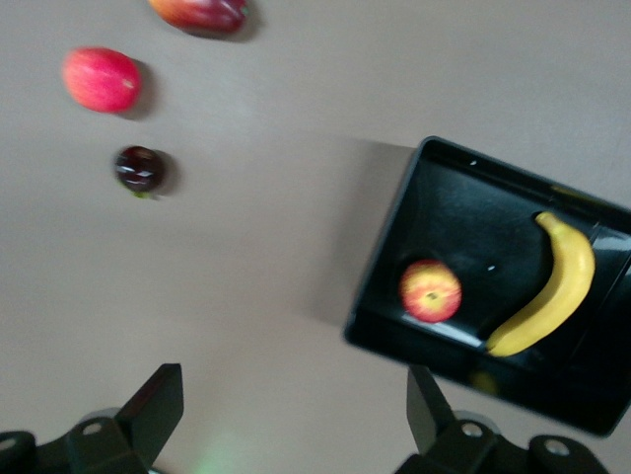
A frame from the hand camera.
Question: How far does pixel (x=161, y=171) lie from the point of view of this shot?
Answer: Somewhere near 18.9 in.

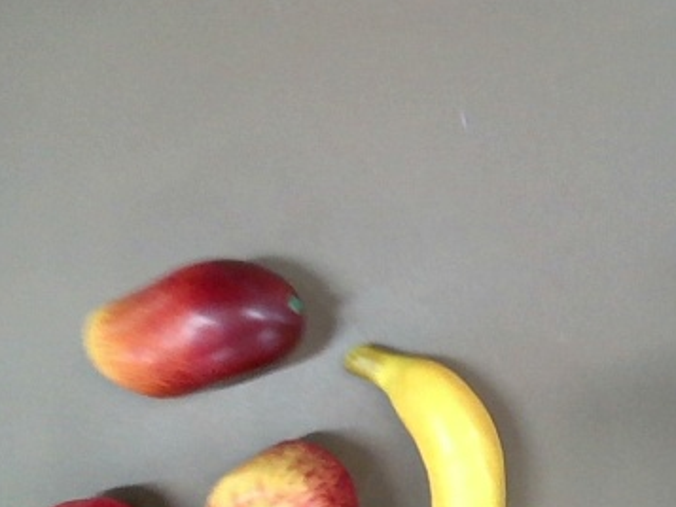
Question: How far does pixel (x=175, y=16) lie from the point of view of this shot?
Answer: Somewhere near 17.4 in.

